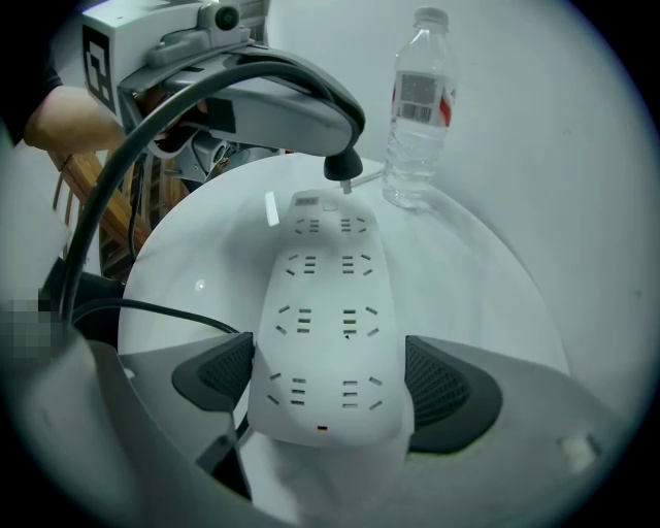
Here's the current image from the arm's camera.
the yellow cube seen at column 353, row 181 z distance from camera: Not in this picture
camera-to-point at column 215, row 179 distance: 29.1 cm
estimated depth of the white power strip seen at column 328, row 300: 10.4 cm
